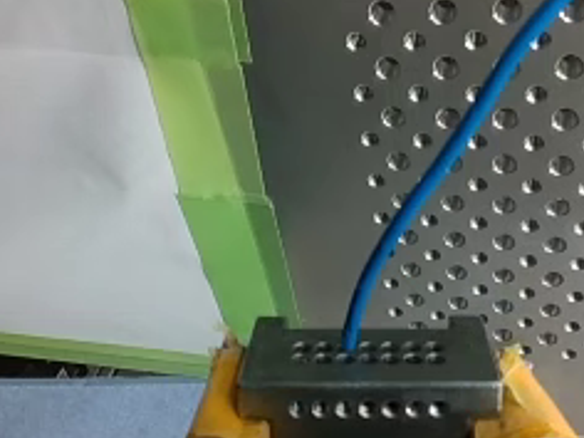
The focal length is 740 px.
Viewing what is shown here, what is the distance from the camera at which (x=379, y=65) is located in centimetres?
26.5

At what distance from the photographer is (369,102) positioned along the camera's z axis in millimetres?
275

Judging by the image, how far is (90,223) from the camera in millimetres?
374

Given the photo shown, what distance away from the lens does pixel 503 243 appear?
0.306 meters

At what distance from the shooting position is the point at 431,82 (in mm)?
261

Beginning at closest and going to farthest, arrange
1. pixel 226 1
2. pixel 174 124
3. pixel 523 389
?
pixel 523 389, pixel 226 1, pixel 174 124

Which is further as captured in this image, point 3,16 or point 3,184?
point 3,184

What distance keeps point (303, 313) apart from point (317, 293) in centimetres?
2.0

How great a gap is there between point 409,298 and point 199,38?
152mm

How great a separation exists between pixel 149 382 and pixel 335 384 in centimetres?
37.3

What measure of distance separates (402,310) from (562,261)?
0.083 metres

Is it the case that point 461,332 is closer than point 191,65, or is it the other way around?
point 461,332

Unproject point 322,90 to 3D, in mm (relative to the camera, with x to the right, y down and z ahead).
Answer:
(12, -47, 277)

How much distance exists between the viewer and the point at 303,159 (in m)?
0.303

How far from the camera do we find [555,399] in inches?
14.40

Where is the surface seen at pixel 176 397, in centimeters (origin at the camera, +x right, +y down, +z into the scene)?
(-7.1, 11.1, 46.3)

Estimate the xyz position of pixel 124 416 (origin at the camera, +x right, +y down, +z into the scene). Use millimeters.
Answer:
(-106, 126, 478)

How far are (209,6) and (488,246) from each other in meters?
0.144

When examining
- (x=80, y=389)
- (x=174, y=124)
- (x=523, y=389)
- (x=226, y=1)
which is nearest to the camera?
(x=523, y=389)

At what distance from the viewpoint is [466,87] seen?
25.9 cm

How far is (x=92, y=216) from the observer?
1.212 ft

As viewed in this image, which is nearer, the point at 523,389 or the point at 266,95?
the point at 523,389

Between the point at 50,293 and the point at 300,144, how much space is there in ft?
0.661
